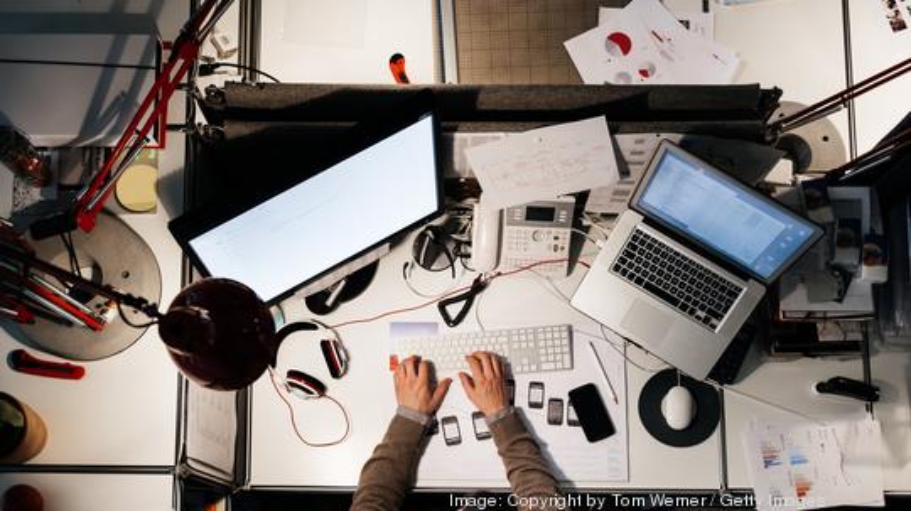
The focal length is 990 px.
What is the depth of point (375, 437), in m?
2.277
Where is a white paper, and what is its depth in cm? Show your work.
Position in the image: (547, 435)
Edges: (431, 439), (626, 415)
Span in pixels = √((626 - 431)² + (439 - 415)²) = 196 px
Real span ≈ 44.9 cm
Distance = focal length · real span / span in pixels = 990 · 44.9 / 196 = 226.8 cm
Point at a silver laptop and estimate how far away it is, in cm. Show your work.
Position in the image: (690, 260)
Edges: (618, 333), (758, 193)
Span in pixels = √((758 - 618)² + (333 - 193)²) = 198 px
Real span ≈ 44.1 cm
Distance = focal length · real span / span in pixels = 990 · 44.1 / 198 = 220.5 cm
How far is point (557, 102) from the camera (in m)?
1.968
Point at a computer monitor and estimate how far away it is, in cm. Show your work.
Position in the image: (324, 213)
Edges: (203, 274), (436, 155)
Span in pixels = √((436 - 203)² + (274 - 155)²) = 262 px
Real span ≈ 51.5 cm
Distance = focal length · real span / span in pixels = 990 · 51.5 / 262 = 194.6 cm
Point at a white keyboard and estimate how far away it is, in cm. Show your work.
Position in the image: (496, 341)
Edges: (392, 349), (571, 348)
Span in pixels = √((571 - 392)² + (349 - 348)²) = 179 px
Real span ≈ 41.4 cm
Distance = focal length · real span / span in pixels = 990 · 41.4 / 179 = 229.0 cm
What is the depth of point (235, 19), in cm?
230.5
